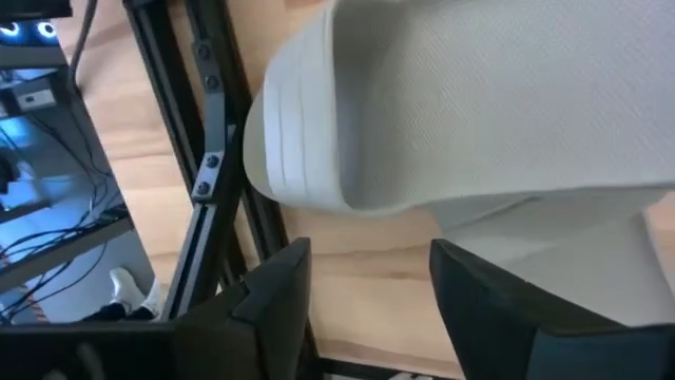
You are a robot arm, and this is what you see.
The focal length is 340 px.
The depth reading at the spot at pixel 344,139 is 0.170 m.
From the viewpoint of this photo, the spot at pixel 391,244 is 0.274 m away.
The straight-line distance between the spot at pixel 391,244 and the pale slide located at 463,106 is 0.151 m.
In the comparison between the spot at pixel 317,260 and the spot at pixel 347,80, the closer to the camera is the spot at pixel 347,80.
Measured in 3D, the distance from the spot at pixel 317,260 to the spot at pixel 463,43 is 0.217 m.
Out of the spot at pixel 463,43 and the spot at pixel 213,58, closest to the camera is the spot at pixel 463,43.
